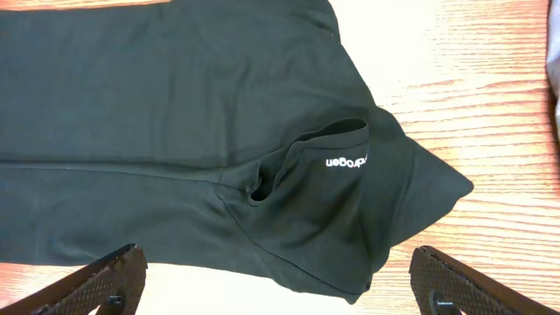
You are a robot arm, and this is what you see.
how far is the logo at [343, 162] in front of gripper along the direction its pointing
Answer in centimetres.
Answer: 18 cm along the approach axis.
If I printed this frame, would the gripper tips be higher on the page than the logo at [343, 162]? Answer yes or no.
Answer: No.
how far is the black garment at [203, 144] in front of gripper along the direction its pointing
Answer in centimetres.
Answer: 23 cm along the approach axis.
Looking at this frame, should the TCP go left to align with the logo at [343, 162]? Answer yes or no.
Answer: No
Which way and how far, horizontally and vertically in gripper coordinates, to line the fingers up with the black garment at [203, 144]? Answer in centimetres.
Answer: It's 9 cm to the left and 5 cm down.
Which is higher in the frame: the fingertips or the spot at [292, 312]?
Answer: In the frame, the fingertips appear higher than the spot at [292, 312].
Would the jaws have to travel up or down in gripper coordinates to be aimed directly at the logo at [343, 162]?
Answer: In the end effector's frame, pointing straight at the logo at [343, 162] requires the gripper to move down.
